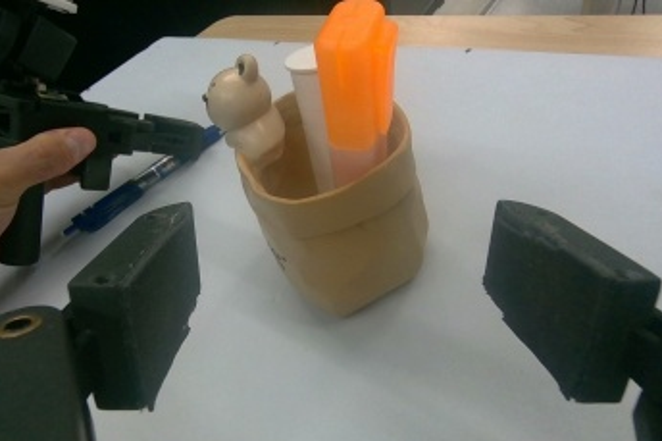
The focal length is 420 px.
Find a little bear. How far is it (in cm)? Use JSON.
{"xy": [241, 110], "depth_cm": 16.0}
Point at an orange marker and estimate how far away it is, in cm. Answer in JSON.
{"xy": [355, 45], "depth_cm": 10.7}
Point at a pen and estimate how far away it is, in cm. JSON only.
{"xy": [97, 216], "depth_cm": 28.8}
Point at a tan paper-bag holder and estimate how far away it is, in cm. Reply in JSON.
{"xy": [345, 235], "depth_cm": 15.1}
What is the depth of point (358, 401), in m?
0.166
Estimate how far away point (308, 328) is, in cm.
19.4
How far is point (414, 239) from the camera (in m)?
0.176
